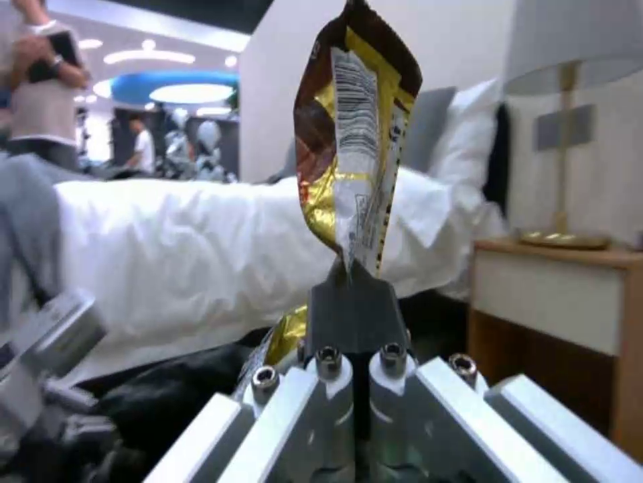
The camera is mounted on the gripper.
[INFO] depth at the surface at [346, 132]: 134 mm
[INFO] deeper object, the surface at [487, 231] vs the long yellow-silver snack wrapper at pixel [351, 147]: the surface at [487, 231]
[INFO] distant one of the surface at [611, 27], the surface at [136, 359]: the surface at [611, 27]
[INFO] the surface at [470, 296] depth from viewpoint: 1041 mm
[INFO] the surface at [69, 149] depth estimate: 2133 mm
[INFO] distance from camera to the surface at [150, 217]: 655 mm
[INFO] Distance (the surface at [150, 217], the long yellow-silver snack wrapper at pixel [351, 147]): 630 mm
